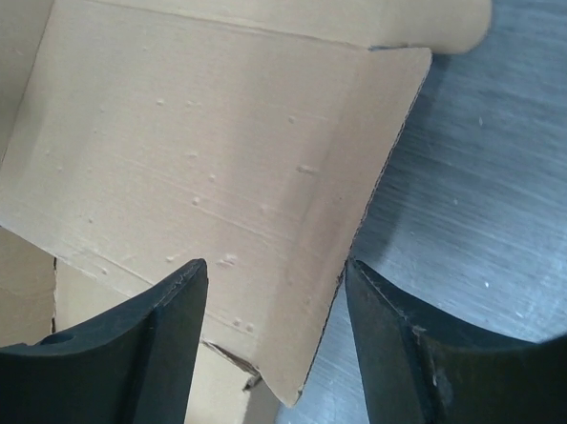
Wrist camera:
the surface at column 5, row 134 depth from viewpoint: 11.1 inches
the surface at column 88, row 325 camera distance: 3.3 inches
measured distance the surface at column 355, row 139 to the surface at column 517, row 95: 2.9 inches
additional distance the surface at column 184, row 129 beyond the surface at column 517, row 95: 2.3 inches
